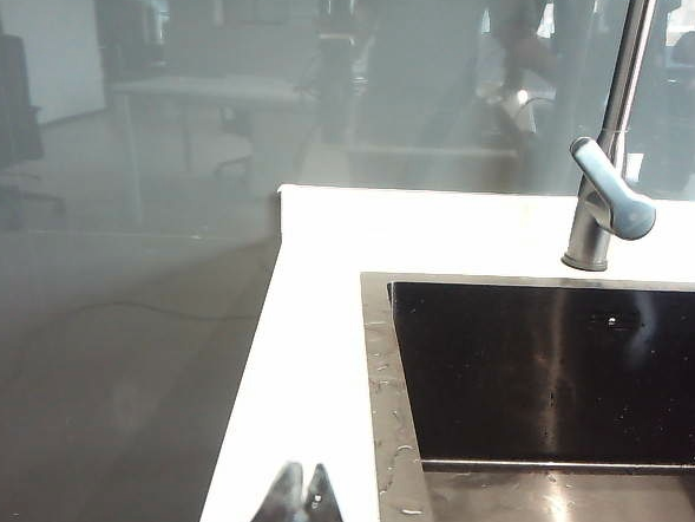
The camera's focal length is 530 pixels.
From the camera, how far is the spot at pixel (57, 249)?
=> Around 24.3 inches
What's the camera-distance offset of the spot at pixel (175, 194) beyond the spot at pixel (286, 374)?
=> Around 10.1 inches
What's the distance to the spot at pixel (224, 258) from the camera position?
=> Around 24.9 inches
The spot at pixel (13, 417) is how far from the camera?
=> Around 27.2 inches
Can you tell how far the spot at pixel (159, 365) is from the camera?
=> Around 26.6 inches
